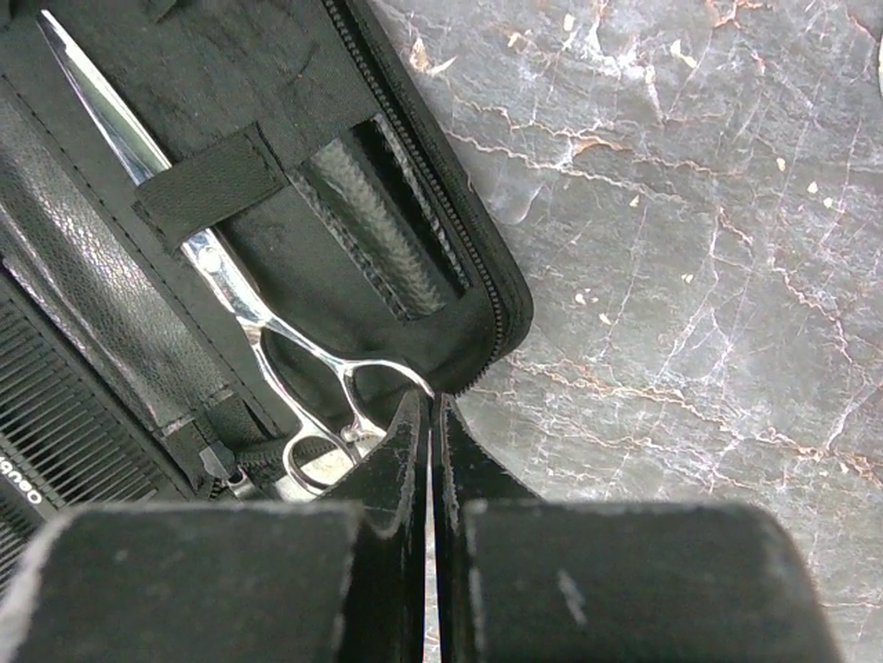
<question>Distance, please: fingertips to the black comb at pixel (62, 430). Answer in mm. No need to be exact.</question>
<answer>117 millimetres</answer>
